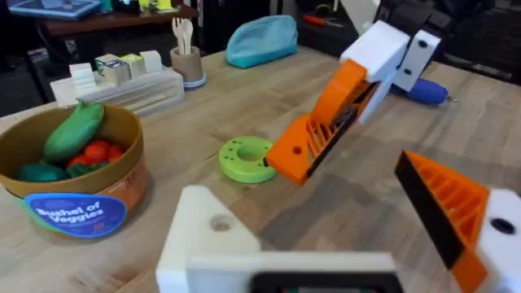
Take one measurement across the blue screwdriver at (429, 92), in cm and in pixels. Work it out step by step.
Real size ≈ 4.7 cm
Opposite edges: (426, 104), (433, 82)
Size in pixels = √((433 − 426)² + (104 − 82)²) = 23 px
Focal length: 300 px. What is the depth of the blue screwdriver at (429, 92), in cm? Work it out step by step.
Depth = focal length × real size ÷ size in pixels = 300 × 4.7 ÷ 23 = 61.3 cm
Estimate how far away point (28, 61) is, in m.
1.26
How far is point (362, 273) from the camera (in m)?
0.08
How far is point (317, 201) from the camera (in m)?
0.39
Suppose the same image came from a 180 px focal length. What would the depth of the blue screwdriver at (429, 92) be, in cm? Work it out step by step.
Depth = focal length × real size ÷ size in pixels = 180 × 4.7 ÷ 23 = 36.8 cm
